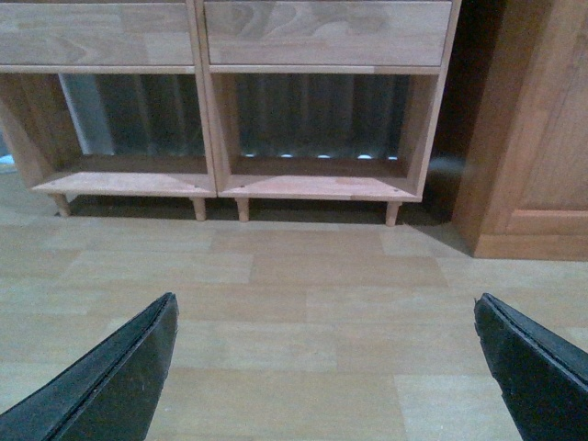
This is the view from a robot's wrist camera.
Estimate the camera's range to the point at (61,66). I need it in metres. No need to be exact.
~0.92 m
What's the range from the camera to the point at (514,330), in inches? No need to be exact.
~3 in
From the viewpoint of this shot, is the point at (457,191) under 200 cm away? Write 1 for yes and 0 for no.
1
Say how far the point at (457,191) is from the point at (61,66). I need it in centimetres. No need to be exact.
~113 cm
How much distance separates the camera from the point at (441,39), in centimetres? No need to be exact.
~86 cm
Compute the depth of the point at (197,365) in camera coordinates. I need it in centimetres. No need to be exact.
~70 cm
